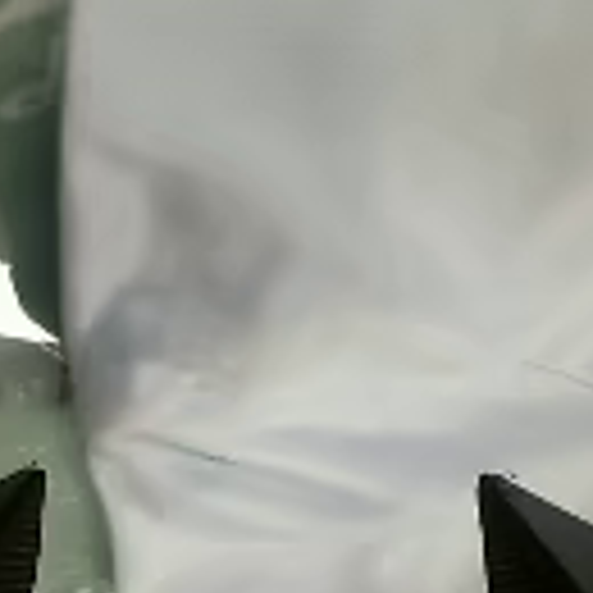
[request] camera distance: the spot at (75,385) less than the spot at (157,586)? (Y/N)
[reply] Y.
[request] camera distance: the spot at (321,535) less than the spot at (271,202)? (Y/N)
[reply] N.
[request] What's the distance to the spot at (312,139) from the camera position?
[reply] Maybe 17.8 centimeters.
[request] What distance separates the spot at (558,34) from the camera?
[reply] 19.4 centimeters from the camera.
[request] I'd like the distance from the camera to the spot at (202,262).
[reply] Close to 18.2 centimeters.
[request] Between the spot at (202,262) and the spot at (75,385), what's the distance?
[reply] My estimate is 3.0 centimeters.
